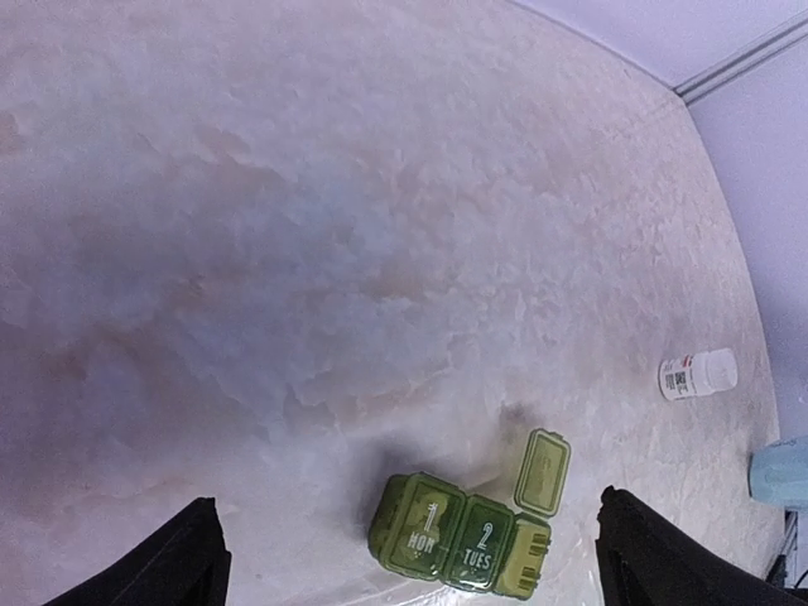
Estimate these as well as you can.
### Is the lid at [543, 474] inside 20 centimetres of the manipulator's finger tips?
Yes.

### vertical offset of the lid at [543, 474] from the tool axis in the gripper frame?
Down 7.5 centimetres.

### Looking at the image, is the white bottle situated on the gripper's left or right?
Right.

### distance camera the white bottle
27.0 centimetres.

